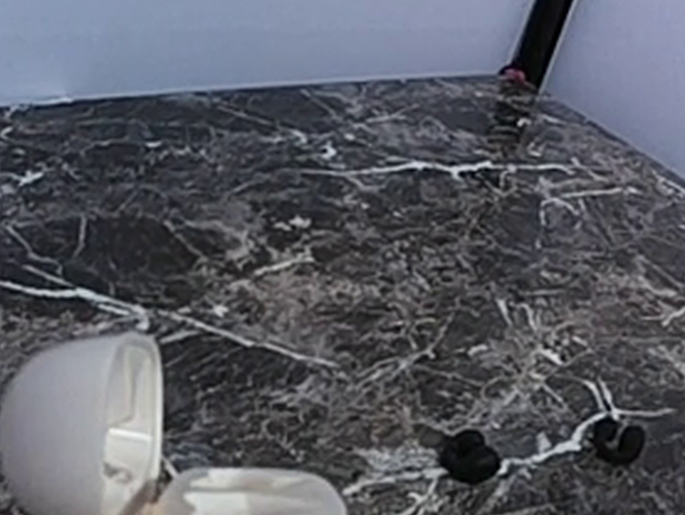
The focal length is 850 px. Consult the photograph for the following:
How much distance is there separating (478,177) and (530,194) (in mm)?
42

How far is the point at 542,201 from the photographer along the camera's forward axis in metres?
0.63

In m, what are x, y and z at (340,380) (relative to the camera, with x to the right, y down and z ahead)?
(-0.001, 0.056, 0.390)

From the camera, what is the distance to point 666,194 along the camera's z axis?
0.72 m

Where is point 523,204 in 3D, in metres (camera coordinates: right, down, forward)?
(0.132, -0.037, 0.611)

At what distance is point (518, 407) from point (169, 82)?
379 mm

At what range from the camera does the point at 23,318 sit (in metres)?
0.36

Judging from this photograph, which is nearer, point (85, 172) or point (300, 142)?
point (85, 172)

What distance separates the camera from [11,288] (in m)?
0.37

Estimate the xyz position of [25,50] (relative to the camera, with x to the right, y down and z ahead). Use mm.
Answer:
(-214, -139, 536)

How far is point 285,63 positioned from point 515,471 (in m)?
0.45

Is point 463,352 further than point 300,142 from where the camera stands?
No

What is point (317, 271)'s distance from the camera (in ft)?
1.51

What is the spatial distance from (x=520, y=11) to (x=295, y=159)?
453 millimetres

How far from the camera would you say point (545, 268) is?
1.774ft

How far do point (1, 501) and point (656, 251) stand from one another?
50.1 centimetres

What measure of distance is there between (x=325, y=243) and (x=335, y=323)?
0.247 ft

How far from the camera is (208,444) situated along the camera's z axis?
33.1 centimetres

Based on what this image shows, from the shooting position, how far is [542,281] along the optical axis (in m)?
0.52

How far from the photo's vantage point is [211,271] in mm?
431

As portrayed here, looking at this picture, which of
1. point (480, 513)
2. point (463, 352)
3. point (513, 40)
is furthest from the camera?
point (513, 40)

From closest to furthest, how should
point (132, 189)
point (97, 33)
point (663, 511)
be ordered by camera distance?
1. point (663, 511)
2. point (132, 189)
3. point (97, 33)

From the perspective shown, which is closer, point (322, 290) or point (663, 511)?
point (663, 511)
